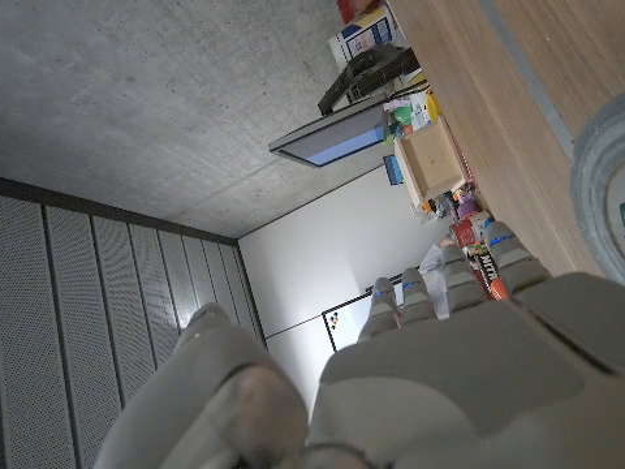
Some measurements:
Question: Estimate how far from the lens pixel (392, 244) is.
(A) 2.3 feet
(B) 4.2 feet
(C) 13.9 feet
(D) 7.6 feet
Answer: (D)

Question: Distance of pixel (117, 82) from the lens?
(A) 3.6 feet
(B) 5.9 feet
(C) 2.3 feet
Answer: (A)

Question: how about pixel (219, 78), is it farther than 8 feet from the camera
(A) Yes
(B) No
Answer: (B)

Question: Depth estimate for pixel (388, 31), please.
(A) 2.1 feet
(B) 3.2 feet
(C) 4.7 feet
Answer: (B)

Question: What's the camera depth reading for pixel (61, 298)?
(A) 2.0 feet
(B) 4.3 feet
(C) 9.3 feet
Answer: (B)

